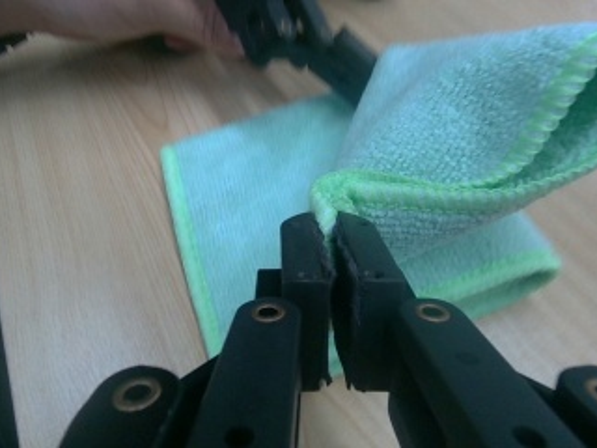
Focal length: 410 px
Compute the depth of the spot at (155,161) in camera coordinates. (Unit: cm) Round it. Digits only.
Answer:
20
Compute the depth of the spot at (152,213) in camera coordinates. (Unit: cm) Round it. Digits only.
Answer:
19
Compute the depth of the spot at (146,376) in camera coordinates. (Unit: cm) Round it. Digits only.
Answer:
6
